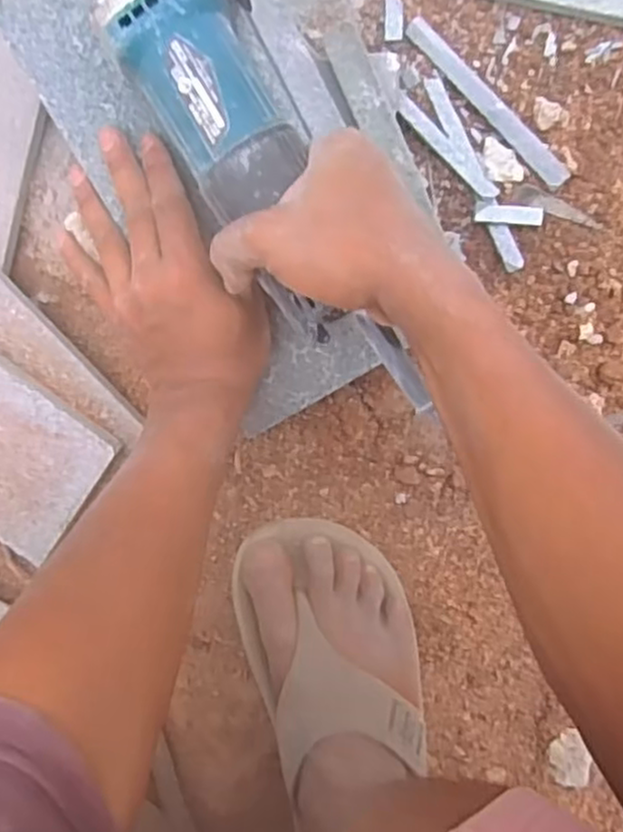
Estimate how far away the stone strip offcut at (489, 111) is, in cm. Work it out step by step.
Edge pixels: (410, 20), (563, 185)
Physical span ≈ 15.3 cm
Apparent span = sqrt((563 - 410)^2 + (185 - 20)^2) = 225 px
Focal length ≈ 710 px
Distance = focal length * physical span / apparent span = 710 * 15.3 / 225 = 48.3 cm
